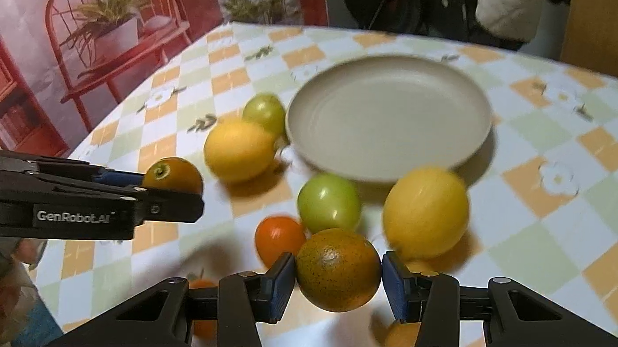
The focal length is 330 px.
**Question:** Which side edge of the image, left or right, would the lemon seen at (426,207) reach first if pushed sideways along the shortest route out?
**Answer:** right

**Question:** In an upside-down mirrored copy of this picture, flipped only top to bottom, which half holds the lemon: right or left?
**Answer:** right

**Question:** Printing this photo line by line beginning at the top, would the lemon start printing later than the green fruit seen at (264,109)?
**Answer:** yes

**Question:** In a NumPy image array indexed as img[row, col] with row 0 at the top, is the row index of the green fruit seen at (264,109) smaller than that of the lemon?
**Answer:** yes

